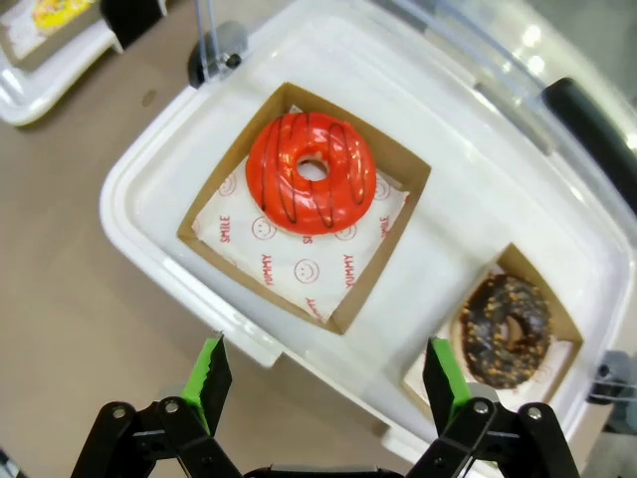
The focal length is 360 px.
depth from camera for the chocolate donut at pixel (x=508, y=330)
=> 10.0 in.
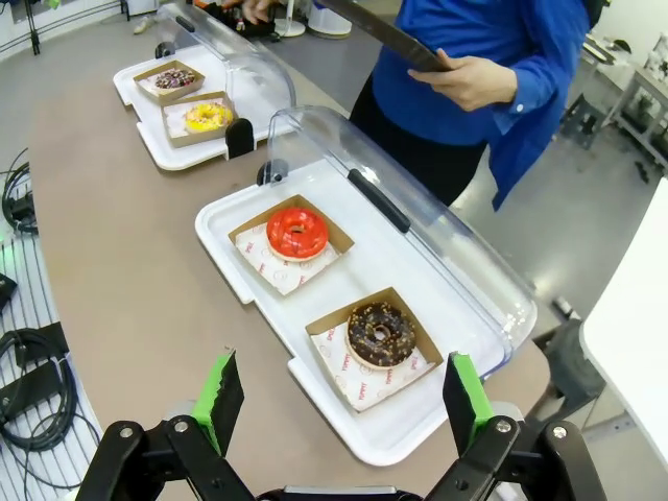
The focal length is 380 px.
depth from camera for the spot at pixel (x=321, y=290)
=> 21.3 in.
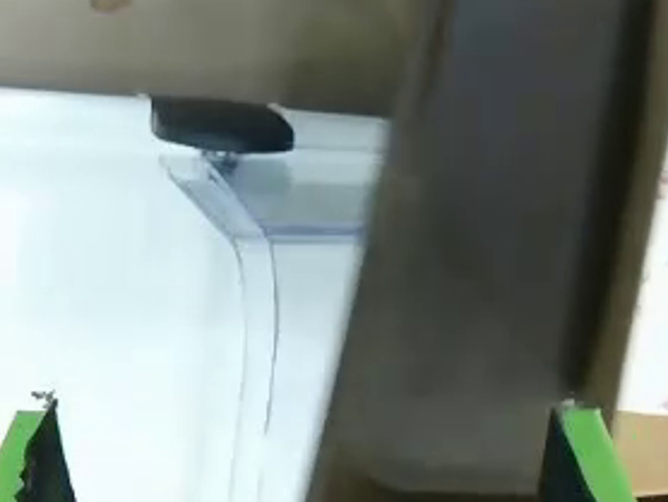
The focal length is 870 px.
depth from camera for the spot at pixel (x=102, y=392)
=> 15.4 in.
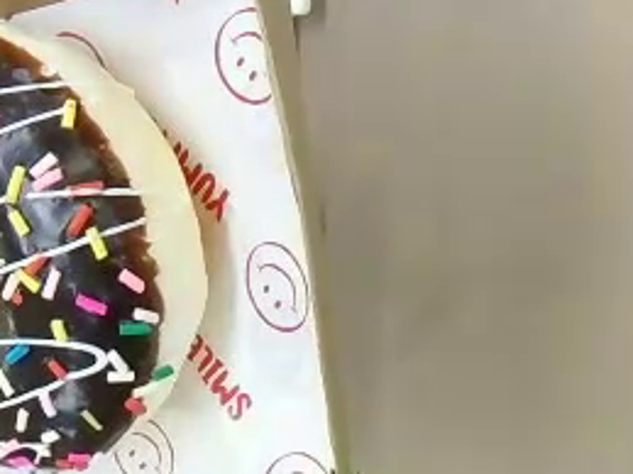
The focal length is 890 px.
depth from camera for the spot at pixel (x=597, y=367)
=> 17.9 in.
